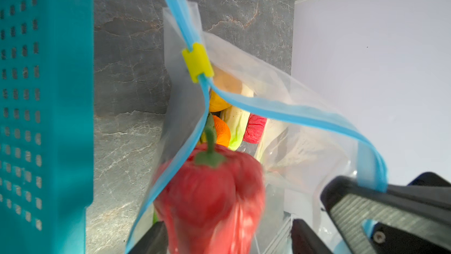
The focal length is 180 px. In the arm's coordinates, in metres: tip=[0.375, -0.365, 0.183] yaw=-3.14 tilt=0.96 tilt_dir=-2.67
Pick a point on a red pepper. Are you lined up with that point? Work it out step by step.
Red pepper: at (227, 205)
Where the gripper would land if lowered vertically: (215, 228)
Offset right in the picture ≈ 0.010 m
Offset up in the picture ≈ 0.009 m
Picture right, in the arm's axes = (cos(yaw), sin(yaw)) = (cos(-3.14), sin(-3.14)) = (-1.000, -0.002)
Picture up, in the arm's axes = (-sin(yaw), cos(yaw)) = (0.002, -1.000)
Move = offset right * picture right + offset up * picture up = 0.010 * (-1.000, -0.002) + 0.009 * (0.002, -1.000) = (-0.010, -0.009) m
New position = tip + move = (0.375, -0.365) + (-0.010, -0.009) = (0.365, -0.374) m
Distance to move = sqrt((-0.010)^2 + (-0.009)^2) = 0.013 m
Lined up (within 0.02 m)? 0.013 < 0.02, so yes
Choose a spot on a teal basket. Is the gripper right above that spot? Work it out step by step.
Teal basket: at (28, 161)
Where the gripper would land if lowered vertically: (215, 228)
Offset right in the picture ≈ -0.058 m
Offset up in the picture ≈ 0.033 m
Picture right, in the arm's axes = (cos(yaw), sin(yaw)) = (cos(-3.14), sin(-3.14)) = (-1.000, -0.002)
Picture up, in the arm's axes = (-sin(yaw), cos(yaw)) = (0.002, -1.000)
Move = offset right * picture right + offset up * picture up = -0.058 * (-1.000, -0.002) + 0.033 * (0.002, -1.000) = (0.058, -0.033) m
New position = tip + move = (0.375, -0.365) + (0.058, -0.033) = (0.433, -0.398) m
Distance to move = sqrt(0.058^2 + (-0.033)^2) = 0.067 m
Lined up (within 0.02 m)? 0.067 >= 0.02, so no
